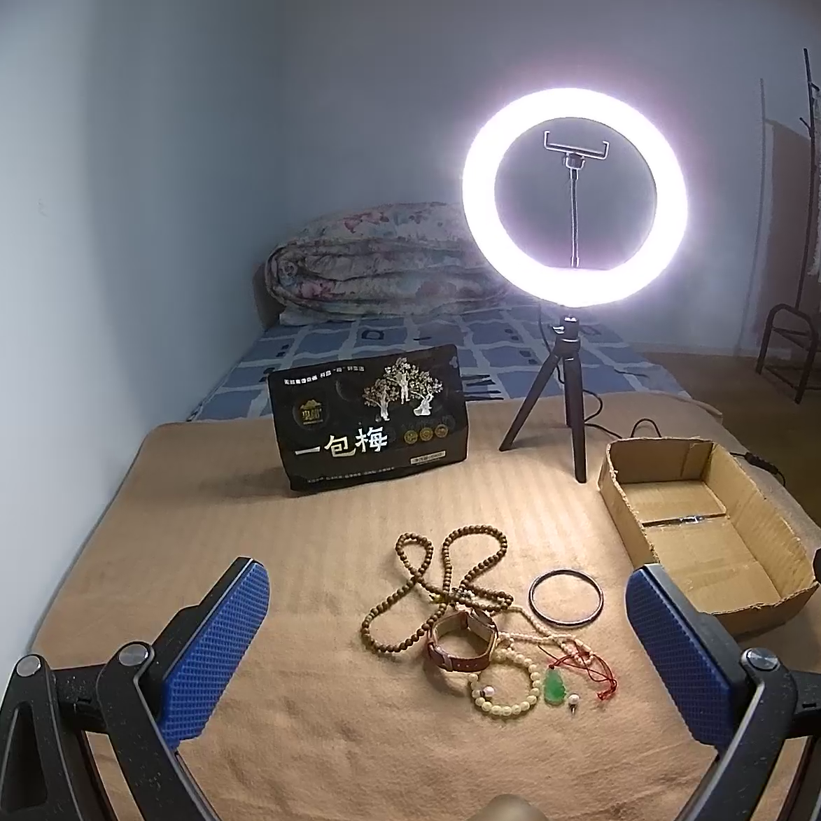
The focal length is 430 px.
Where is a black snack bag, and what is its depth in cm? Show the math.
Position in the image: (366, 418)
Opposite edges: (276, 433), (465, 403)
Size in pixels = sqrt((465 - 276)**2 + (433 - 403)**2) = 191 px
True size ~ 23.5 cm
Distance from the camera = focal length * true size / size in pixels = 430 * 23.5 / 191 = 52.9 cm
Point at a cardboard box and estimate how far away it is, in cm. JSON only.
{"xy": [740, 563], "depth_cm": 37.8}
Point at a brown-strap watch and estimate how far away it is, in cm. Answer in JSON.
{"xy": [460, 620], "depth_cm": 35.0}
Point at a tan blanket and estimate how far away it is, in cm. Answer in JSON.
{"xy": [335, 759], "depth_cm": 24.6}
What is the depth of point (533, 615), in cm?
36.2
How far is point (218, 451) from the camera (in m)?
0.590
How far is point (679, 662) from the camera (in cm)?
7.4
